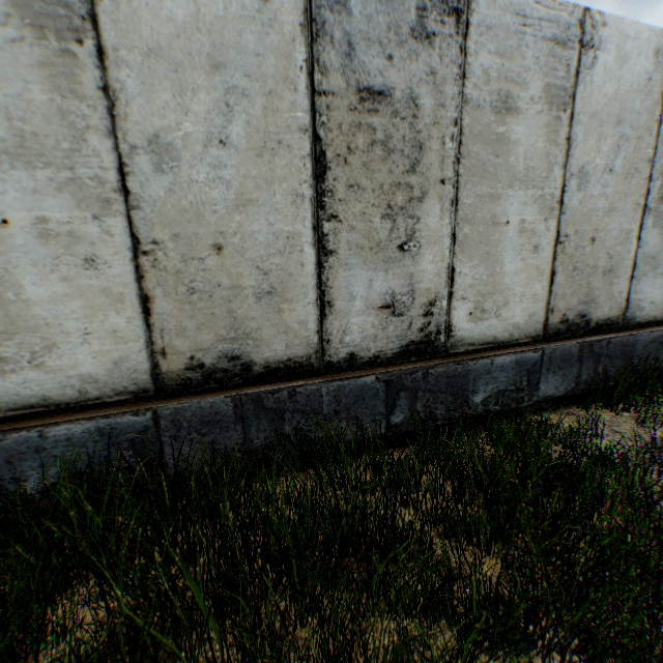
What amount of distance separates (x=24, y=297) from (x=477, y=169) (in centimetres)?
342

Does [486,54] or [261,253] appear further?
[486,54]

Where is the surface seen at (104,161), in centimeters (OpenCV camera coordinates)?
(-137, -102, 199)

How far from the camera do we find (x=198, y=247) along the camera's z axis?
89.0 inches

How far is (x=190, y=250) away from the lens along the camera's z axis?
2.25 meters

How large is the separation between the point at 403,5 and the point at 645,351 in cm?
458

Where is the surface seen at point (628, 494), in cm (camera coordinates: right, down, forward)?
(200, 110, 223)

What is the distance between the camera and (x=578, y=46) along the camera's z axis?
113 inches

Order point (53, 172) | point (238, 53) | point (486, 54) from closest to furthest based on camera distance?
point (53, 172) → point (238, 53) → point (486, 54)

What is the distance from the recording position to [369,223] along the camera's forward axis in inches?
103

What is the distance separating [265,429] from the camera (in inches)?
105

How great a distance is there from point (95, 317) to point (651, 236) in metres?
5.44

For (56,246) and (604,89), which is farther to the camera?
(604,89)

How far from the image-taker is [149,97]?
1997mm

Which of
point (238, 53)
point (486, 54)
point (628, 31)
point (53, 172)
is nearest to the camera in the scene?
point (53, 172)

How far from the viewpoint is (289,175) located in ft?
7.70

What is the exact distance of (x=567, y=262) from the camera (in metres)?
3.39

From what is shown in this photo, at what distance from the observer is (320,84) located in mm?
2285

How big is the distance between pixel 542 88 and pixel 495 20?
0.69 metres

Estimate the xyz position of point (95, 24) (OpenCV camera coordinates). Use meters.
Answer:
(-1.31, -1.71, 1.85)

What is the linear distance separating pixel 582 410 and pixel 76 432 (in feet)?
16.0

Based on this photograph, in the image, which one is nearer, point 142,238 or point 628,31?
point 142,238

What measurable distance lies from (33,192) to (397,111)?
2.45 meters
